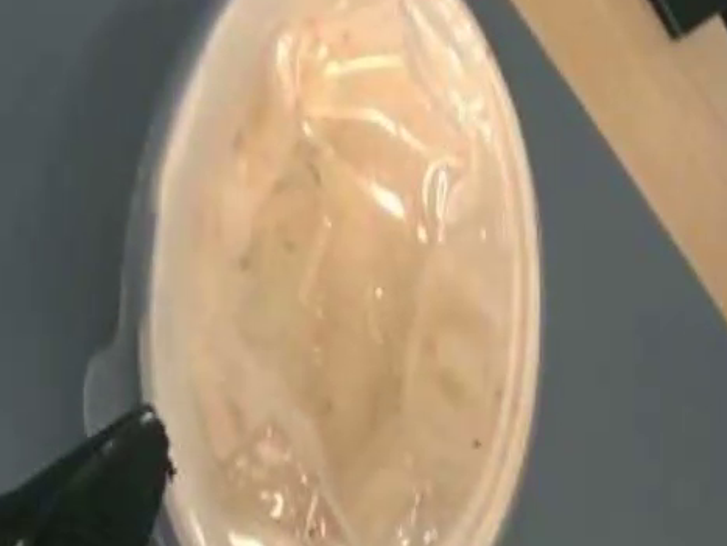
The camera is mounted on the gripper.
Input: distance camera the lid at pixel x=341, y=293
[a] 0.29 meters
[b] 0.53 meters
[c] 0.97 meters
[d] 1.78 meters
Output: [a]
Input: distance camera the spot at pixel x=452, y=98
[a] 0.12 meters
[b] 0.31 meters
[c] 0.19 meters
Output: [b]
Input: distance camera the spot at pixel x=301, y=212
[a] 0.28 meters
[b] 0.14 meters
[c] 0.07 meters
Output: [a]
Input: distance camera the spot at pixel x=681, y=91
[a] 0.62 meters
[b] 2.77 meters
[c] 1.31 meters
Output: [a]
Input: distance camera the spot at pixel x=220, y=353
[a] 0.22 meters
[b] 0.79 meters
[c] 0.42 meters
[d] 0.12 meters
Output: [a]
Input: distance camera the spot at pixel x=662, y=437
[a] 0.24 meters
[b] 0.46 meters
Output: [b]
